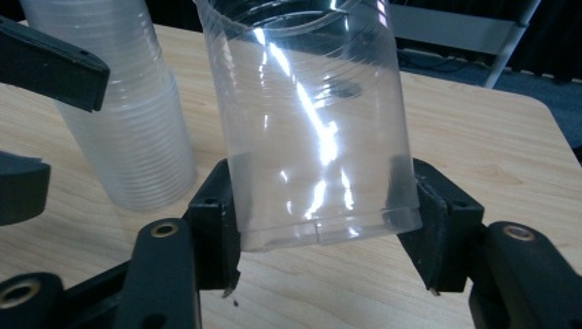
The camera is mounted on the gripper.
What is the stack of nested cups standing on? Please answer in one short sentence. The stack is standing on a light wood-grain table.
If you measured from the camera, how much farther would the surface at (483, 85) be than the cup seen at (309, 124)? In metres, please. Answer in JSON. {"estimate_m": 1.406}
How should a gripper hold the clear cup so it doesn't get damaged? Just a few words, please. Gently, without squeezing hard.
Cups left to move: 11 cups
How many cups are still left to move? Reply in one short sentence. There are 11 cups left to move.
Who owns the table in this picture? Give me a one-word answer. Unknown
